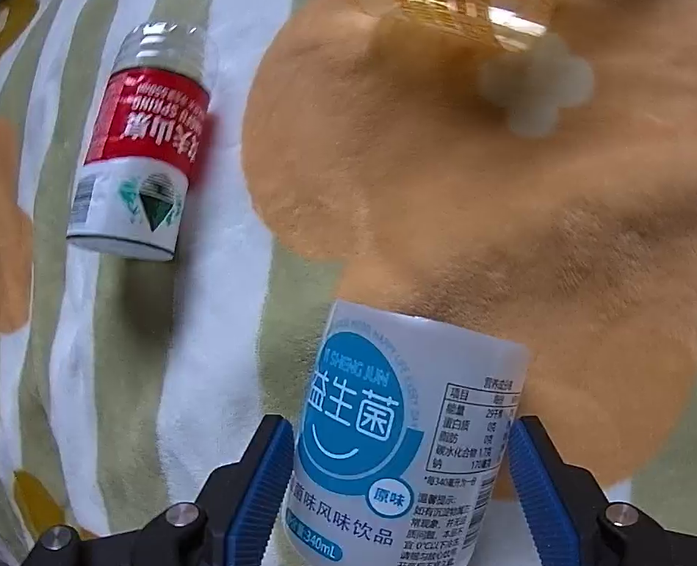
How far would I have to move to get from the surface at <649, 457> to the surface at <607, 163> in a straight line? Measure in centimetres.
Going straight from the surface at <649, 457> to the surface at <607, 163> covers 9.8 centimetres.
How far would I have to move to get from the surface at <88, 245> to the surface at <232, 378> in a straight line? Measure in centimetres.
Going straight from the surface at <88, 245> to the surface at <232, 378> covers 10.1 centimetres.
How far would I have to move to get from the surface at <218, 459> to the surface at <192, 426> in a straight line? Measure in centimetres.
Going straight from the surface at <218, 459> to the surface at <192, 426> covers 2.2 centimetres.
